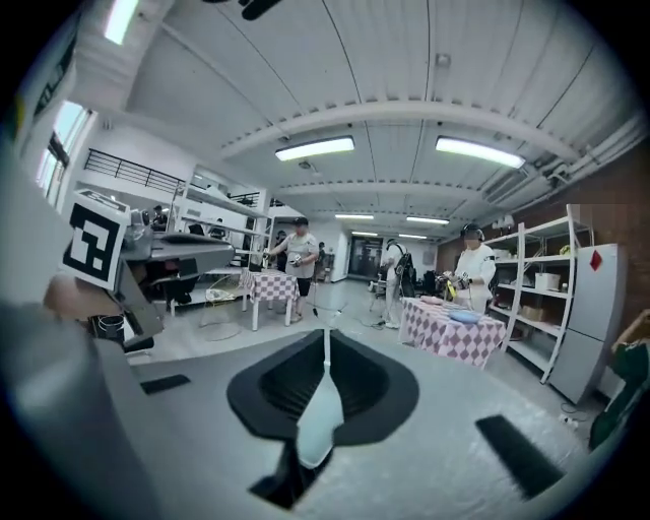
Point column 324, row 182 and point column 435, row 328: which one is nearer to the camera?
Point column 435, row 328 is nearer the lens.
Which is nearer to us in this shot, point column 235, row 163 or point column 343, row 198?
It's point column 235, row 163.
Figure out whether point column 329, row 190 or point column 226, row 147 is nearer the camera.
Point column 226, row 147 is nearer.
